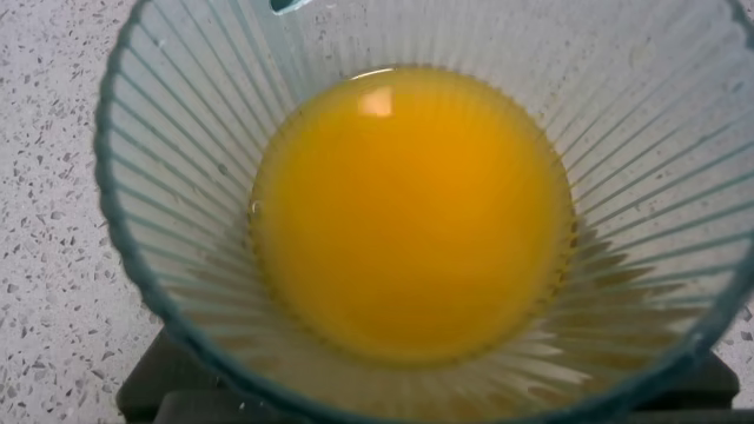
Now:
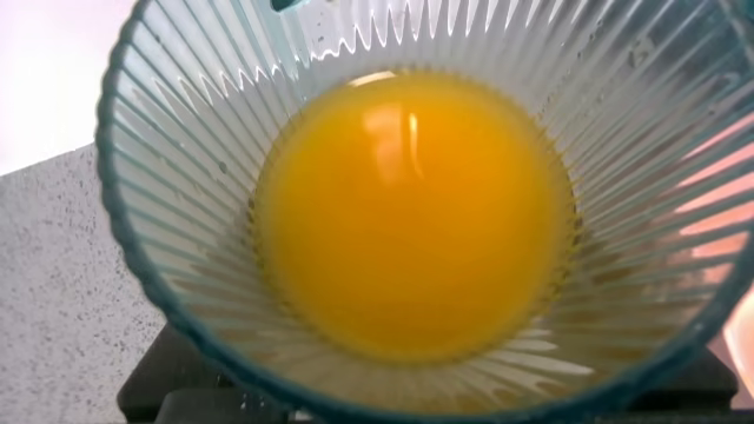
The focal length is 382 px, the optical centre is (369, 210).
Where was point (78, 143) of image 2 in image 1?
out of view
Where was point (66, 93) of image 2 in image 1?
out of view
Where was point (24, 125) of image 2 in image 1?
out of view
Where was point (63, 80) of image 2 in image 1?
out of view
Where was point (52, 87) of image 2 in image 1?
out of view
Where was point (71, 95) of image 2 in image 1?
out of view
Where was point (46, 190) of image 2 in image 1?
out of view
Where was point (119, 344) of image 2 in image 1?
out of view
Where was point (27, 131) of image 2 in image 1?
out of view
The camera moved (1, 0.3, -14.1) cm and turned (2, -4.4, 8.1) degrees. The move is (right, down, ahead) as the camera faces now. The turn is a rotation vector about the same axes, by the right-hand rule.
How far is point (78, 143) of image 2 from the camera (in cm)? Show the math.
Same point in image 1: out of view, so can't triangulate
Depth ≈ 37.7 cm
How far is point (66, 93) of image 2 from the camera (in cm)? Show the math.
Same point in image 1: out of view, so can't triangulate
Depth ≈ 32.7 cm
